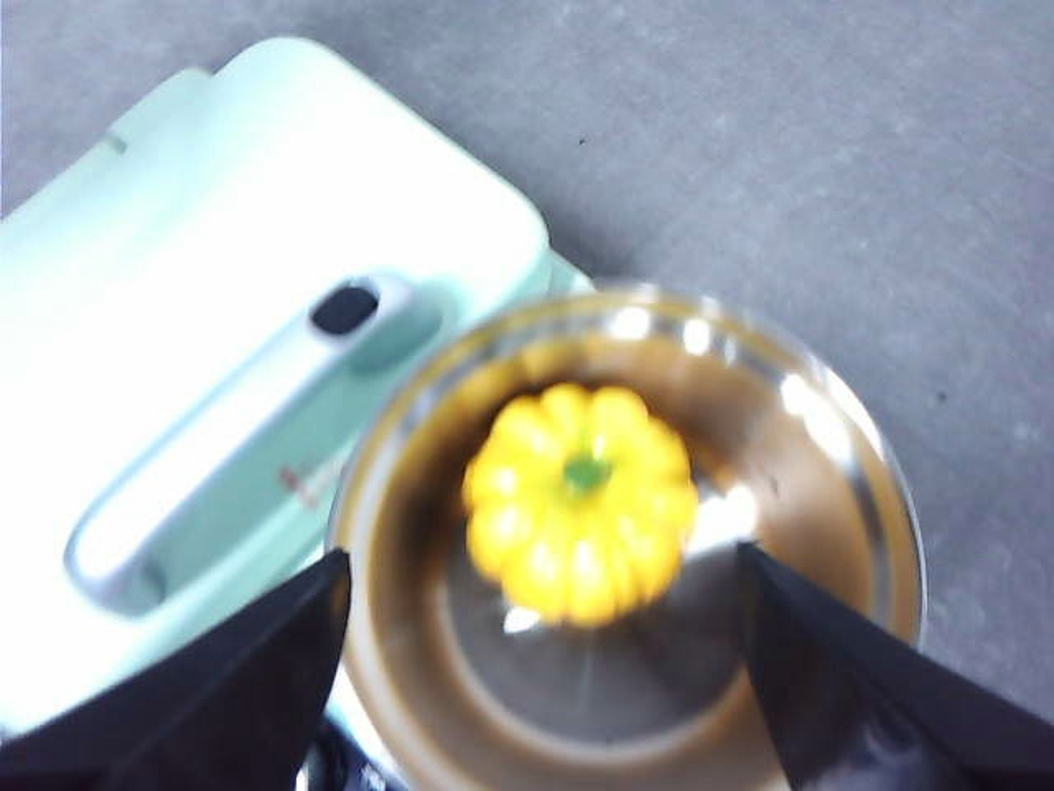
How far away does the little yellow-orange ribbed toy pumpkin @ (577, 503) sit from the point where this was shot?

233 mm

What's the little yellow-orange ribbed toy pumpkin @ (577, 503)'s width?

77 mm

